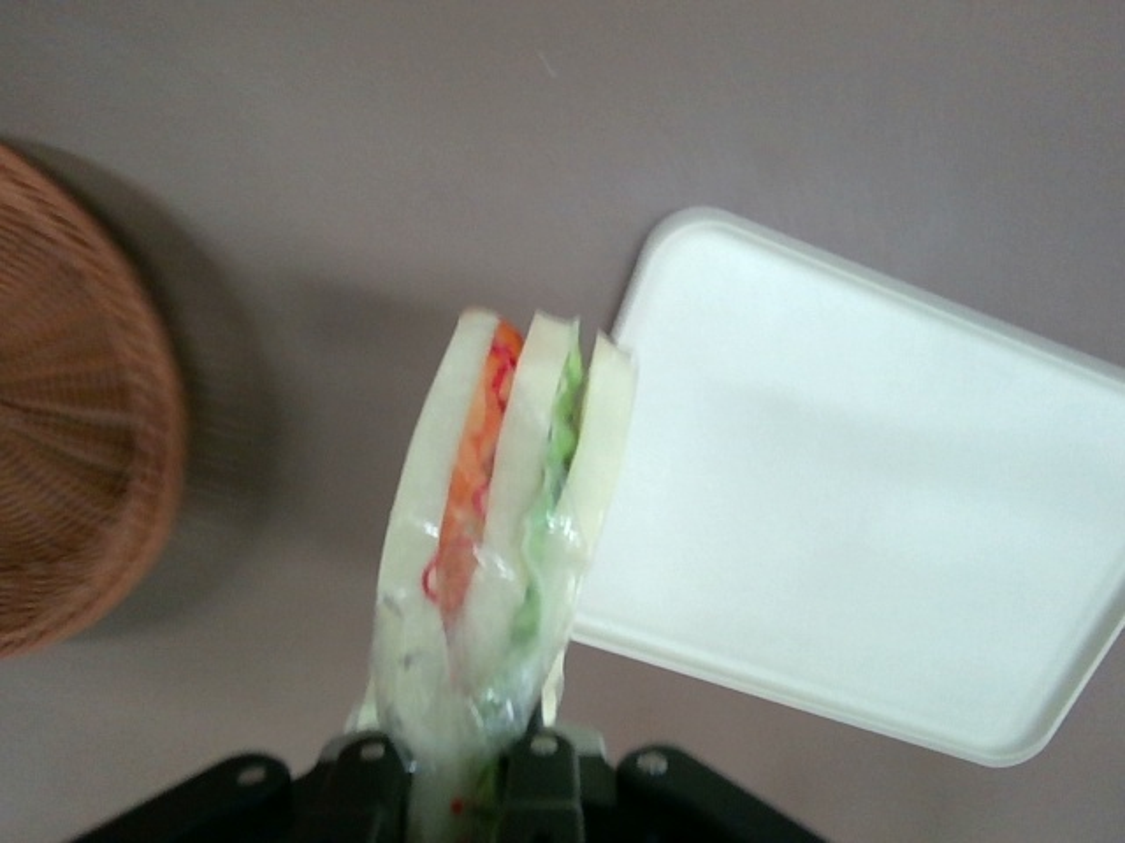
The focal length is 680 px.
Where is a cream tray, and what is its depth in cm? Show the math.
Pixel: (862, 510)
Opposite edges: (799, 707), (925, 293)
Size in pixels = √((925 - 799)² + (707 - 293)²) = 433 px
Actual size ≈ 27.7 cm
Depth = focal length · actual size / size in pixels = 680 · 27.7 / 433 = 43.5 cm
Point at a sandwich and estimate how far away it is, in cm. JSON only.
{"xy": [501, 547], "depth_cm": 14.0}
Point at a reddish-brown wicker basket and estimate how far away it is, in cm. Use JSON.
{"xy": [79, 457], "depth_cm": 38.1}
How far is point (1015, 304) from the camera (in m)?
0.389
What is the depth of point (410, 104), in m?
0.354
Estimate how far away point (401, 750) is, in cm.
12.1
